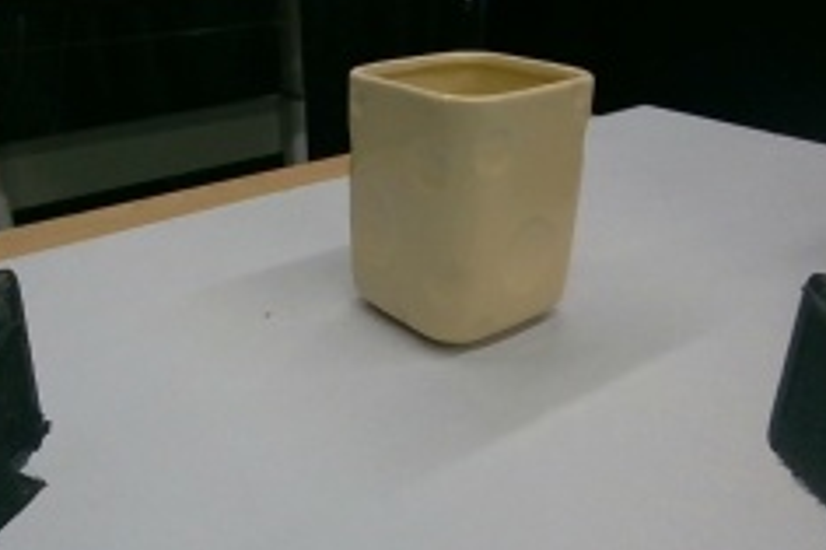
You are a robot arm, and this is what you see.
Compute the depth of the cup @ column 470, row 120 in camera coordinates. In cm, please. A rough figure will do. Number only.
28
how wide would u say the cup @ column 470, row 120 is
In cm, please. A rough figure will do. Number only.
10
